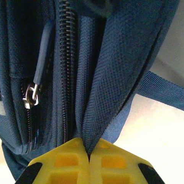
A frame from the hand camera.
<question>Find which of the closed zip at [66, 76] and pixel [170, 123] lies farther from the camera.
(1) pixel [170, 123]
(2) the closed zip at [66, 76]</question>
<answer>1</answer>
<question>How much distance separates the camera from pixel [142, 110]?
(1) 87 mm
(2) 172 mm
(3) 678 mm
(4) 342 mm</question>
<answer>2</answer>
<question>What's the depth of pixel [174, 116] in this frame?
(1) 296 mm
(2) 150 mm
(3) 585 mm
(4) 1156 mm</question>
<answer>2</answer>
